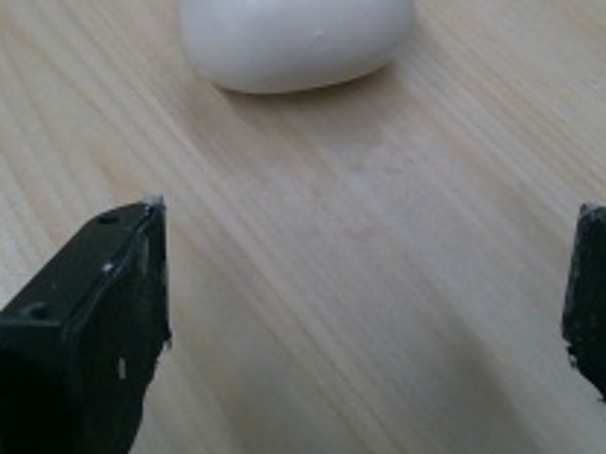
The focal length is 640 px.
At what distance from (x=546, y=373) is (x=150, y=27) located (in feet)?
0.390

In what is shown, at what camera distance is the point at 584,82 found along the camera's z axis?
0.148 meters

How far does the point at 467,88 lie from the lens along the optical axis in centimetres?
14.7

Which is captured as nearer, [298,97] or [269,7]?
[269,7]

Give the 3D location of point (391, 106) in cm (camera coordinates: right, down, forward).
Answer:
(2.1, -2.8, 14.5)

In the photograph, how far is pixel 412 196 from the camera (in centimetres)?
13.7

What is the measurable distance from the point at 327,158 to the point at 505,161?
39 millimetres

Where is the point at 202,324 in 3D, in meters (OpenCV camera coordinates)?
(-0.020, 0.019, 0.127)

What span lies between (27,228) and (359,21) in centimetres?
8.2

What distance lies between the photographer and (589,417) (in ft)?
0.393

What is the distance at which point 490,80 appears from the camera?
0.148 metres

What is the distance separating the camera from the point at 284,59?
129 mm

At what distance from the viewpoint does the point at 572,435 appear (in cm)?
11.9

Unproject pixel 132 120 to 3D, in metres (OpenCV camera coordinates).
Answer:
(-0.039, -0.025, 0.144)

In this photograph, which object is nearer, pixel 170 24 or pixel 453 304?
pixel 453 304

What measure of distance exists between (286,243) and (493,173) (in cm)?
4.8

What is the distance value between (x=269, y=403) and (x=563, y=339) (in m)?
0.056

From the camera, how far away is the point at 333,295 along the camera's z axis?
0.422 feet

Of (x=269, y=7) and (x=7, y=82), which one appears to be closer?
(x=269, y=7)

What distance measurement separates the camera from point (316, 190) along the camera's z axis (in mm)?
137
